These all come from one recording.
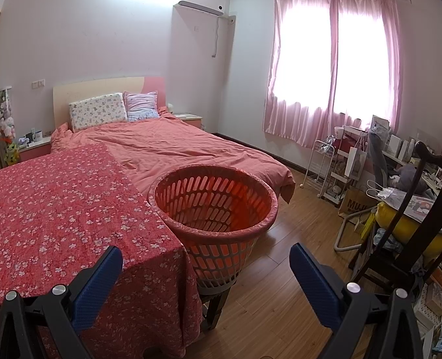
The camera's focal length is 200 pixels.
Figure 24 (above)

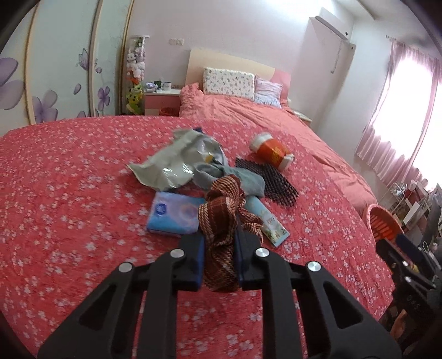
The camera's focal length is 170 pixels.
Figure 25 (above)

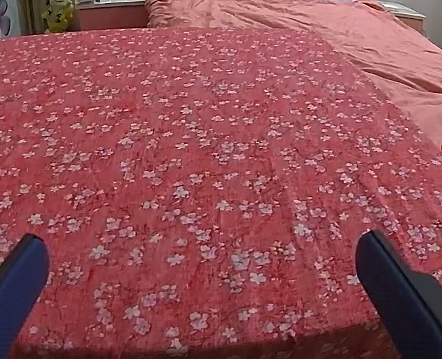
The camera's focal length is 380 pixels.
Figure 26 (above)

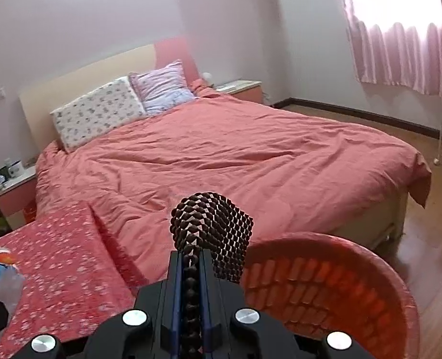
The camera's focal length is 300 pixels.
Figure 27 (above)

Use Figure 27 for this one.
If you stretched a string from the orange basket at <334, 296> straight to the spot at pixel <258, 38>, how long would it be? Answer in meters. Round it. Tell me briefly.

Close to 2.9 metres.

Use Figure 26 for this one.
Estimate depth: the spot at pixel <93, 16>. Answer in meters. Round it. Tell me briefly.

The depth is 1.9 metres.

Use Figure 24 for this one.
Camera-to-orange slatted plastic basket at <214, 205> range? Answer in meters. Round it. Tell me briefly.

It's 0.6 metres away.

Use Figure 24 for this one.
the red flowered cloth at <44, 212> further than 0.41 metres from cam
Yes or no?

No

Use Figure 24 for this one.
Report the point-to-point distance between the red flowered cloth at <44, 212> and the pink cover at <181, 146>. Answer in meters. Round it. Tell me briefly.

Close to 1.2 metres.

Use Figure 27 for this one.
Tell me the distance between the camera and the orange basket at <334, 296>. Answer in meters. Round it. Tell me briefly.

0.3 metres, roughly.

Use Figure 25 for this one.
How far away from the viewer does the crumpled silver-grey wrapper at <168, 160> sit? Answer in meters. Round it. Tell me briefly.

0.2 metres, roughly.

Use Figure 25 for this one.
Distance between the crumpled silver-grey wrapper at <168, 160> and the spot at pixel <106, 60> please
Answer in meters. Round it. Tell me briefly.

Best guess: 1.8 metres.

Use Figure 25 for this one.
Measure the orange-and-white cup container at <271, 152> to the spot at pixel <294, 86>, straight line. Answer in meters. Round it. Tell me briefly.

They're about 2.6 metres apart.

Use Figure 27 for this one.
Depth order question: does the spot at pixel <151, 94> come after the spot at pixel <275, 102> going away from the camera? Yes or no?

No

